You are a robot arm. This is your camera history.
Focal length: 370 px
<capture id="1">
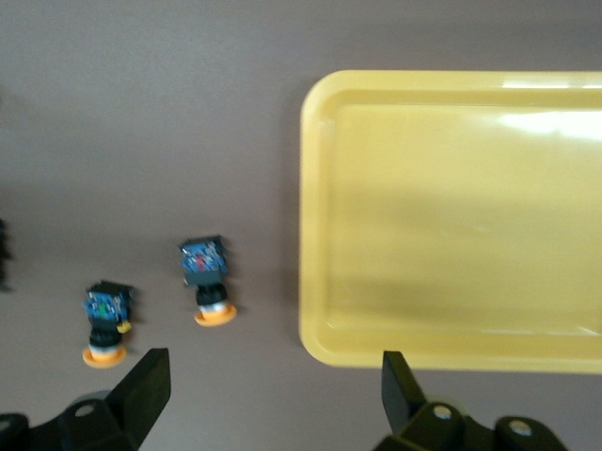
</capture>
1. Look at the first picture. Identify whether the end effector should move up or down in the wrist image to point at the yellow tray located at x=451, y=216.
up
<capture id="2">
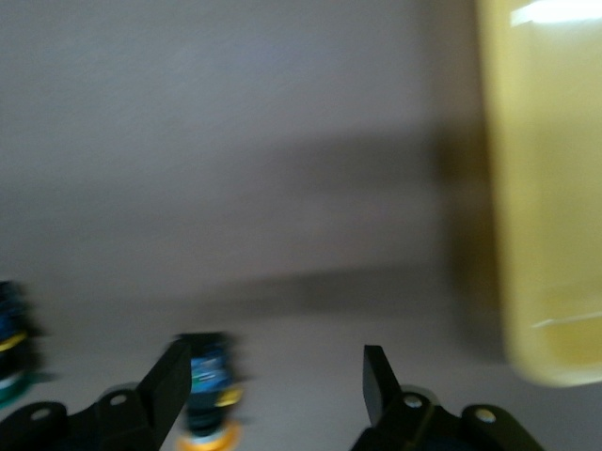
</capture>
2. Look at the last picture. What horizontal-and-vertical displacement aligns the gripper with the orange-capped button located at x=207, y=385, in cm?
4.7cm left; 4.3cm down
